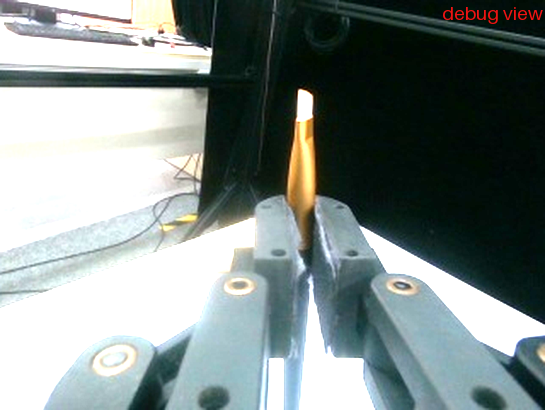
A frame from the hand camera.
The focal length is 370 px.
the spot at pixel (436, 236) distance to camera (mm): 1214
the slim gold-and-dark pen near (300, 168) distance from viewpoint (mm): 106
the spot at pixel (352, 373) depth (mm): 353
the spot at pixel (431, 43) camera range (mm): 1111
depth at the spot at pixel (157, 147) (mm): 1739
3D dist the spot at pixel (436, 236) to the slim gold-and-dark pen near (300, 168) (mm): 1233
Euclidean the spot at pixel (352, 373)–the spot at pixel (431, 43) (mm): 1072
